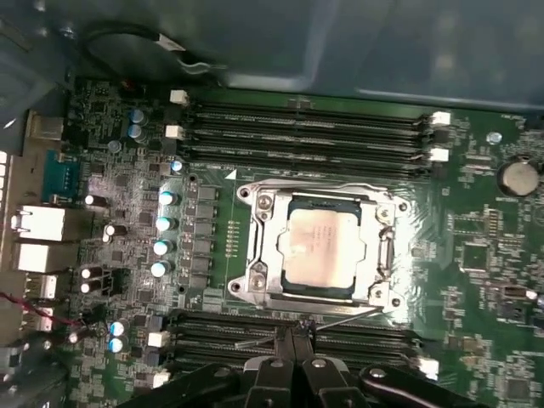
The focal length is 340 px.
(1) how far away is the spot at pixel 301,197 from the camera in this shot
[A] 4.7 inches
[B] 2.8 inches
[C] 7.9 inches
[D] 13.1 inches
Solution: C
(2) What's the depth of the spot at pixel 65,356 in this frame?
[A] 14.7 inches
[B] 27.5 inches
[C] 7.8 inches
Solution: C
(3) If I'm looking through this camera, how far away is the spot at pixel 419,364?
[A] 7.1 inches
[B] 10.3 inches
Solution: A
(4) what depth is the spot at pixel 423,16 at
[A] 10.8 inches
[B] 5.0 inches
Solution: B
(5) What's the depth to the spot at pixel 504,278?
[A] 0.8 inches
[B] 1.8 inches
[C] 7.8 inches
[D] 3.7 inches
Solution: C
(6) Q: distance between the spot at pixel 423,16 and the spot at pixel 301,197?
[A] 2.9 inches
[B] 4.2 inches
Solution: B
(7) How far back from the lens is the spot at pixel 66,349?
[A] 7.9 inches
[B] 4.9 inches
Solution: A
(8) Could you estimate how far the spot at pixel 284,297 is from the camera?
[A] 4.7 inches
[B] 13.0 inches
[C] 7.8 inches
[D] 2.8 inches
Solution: C
